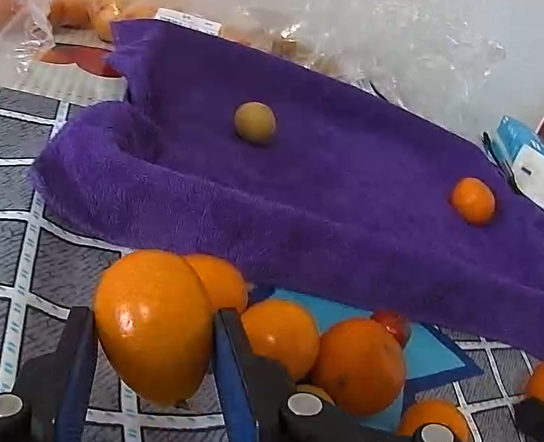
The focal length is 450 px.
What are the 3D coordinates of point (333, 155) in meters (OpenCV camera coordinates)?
(0.046, -0.047, 0.326)

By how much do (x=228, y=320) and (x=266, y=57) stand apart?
278mm

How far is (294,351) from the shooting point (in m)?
0.154

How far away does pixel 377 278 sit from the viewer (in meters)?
0.211

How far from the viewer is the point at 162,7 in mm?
350

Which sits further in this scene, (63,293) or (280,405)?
(63,293)

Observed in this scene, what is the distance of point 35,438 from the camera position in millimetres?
64

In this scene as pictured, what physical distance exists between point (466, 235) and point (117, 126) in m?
0.267

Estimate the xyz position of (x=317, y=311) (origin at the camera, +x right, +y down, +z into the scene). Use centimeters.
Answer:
(2.2, 4.1, 20.5)

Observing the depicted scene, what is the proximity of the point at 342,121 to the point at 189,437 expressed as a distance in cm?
29.6

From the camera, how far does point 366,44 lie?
43.3cm

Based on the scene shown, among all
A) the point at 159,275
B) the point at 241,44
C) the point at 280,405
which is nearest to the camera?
the point at 280,405

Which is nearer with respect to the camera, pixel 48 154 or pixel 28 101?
pixel 48 154

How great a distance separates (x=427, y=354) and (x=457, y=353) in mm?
25

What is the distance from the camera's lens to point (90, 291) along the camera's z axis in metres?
0.161

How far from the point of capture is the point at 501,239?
34.5 centimetres

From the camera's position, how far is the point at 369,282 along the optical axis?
0.211 metres

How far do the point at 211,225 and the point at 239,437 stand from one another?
0.111 meters

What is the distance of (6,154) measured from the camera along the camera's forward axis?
0.187 meters

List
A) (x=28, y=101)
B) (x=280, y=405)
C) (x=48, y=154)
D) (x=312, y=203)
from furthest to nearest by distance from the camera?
(x=312, y=203), (x=28, y=101), (x=48, y=154), (x=280, y=405)

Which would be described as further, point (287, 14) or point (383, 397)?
point (287, 14)

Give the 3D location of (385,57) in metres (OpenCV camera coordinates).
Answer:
(0.127, -0.167, 0.443)

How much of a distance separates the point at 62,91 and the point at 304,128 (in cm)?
18.1
